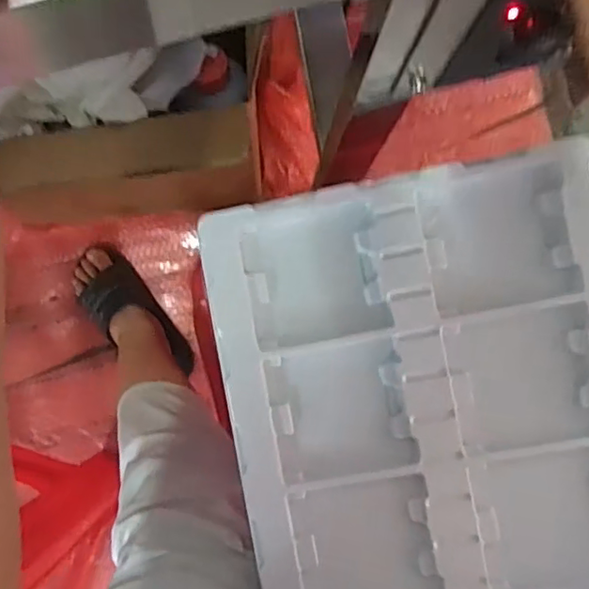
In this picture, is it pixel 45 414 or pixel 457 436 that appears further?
pixel 45 414

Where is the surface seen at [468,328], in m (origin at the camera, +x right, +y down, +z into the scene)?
(0.121, 0.026, 0.442)

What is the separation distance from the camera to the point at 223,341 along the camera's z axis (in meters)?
0.429

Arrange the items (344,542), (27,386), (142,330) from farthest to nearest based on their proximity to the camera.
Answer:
(27,386) → (142,330) → (344,542)

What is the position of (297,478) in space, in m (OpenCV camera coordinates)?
(0.002, 0.137, 0.424)

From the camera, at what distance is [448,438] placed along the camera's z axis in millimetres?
428

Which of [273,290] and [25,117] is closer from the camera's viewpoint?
[273,290]

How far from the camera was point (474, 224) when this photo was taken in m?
0.444

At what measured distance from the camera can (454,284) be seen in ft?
1.454

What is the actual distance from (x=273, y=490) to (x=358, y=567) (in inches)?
3.31

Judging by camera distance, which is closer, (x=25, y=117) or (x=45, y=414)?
(x=25, y=117)

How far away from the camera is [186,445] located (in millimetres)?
596

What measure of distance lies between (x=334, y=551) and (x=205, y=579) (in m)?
0.115

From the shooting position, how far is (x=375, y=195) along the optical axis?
44.3 centimetres

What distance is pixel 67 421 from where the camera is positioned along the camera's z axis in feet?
3.093

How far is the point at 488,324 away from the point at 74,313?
67.8cm

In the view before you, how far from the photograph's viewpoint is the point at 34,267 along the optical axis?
91.4cm

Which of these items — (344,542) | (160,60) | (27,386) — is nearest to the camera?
(344,542)

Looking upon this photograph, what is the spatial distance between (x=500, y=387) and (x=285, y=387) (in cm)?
15.2

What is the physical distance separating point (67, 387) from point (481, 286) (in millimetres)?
732

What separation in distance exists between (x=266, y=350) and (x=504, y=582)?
0.237 m

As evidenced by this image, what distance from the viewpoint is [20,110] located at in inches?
25.21

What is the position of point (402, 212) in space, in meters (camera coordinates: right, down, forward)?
(0.074, -0.056, 0.442)
